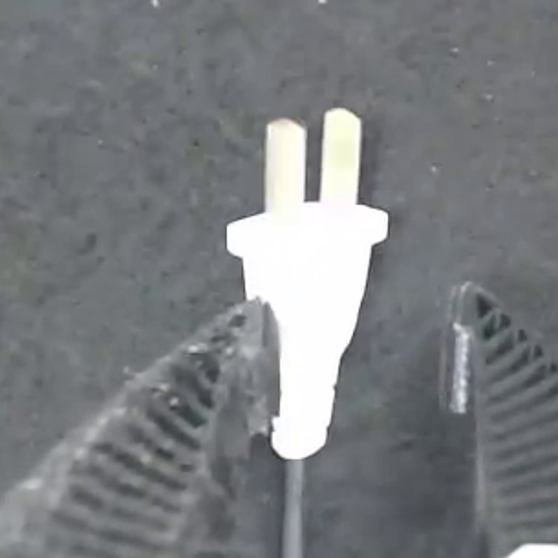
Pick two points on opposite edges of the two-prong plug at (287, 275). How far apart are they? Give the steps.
Physical size ≈ 2.0 cm
Edges: (242, 262), (363, 298)
Apparent size = √((363 - 242)² + (298 - 262)²) = 126 px
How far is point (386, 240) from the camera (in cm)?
13.1
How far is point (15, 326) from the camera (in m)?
0.123
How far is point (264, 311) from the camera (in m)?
0.115
